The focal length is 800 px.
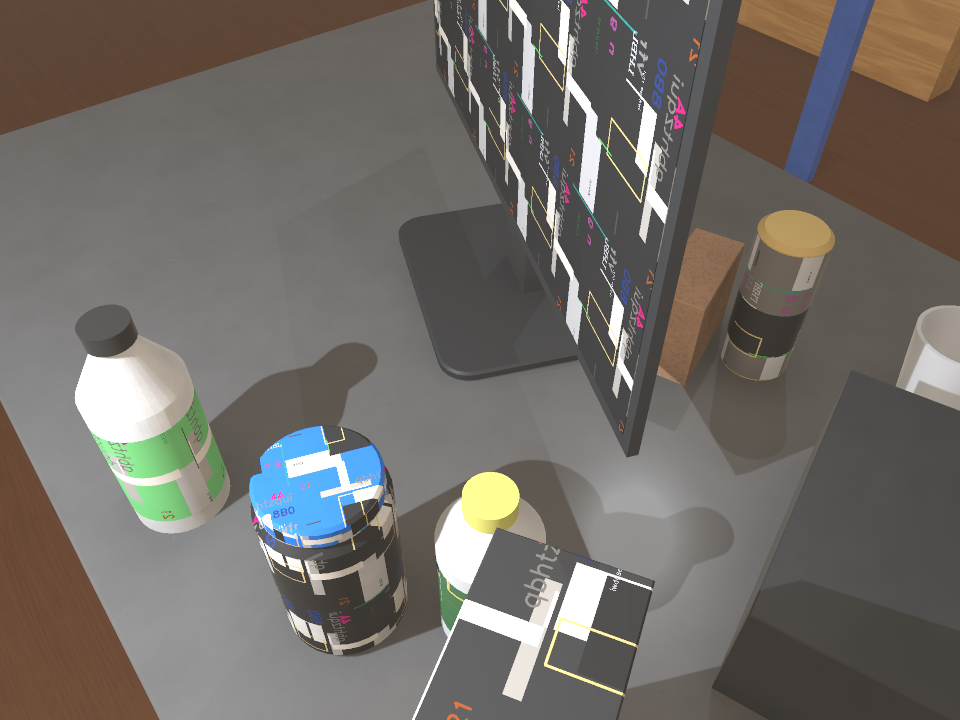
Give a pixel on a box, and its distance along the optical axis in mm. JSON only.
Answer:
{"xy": [698, 301], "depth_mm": 589}

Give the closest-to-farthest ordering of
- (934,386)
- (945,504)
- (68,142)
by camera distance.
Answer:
(945,504)
(934,386)
(68,142)

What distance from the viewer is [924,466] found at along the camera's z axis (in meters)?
0.472

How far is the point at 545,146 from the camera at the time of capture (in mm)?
534

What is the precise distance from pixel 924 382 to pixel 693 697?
0.288 m

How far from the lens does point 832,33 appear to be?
70.07 inches

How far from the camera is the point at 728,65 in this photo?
246.8 centimetres

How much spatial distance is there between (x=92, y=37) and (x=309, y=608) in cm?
274.5

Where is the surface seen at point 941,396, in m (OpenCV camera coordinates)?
(0.332, 0.026, 0.577)

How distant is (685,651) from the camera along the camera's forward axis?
491mm

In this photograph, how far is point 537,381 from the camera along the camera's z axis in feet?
2.122

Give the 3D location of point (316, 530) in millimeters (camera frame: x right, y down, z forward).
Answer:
(-80, 84, 393)

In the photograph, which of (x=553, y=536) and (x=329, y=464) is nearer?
(x=329, y=464)

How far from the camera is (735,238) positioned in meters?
0.776

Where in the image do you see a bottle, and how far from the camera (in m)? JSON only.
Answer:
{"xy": [149, 423], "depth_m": 0.473}

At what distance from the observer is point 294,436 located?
0.434 metres

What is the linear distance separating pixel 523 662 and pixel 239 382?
17.12 inches

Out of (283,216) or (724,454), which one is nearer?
(724,454)

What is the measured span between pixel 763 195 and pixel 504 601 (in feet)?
2.157
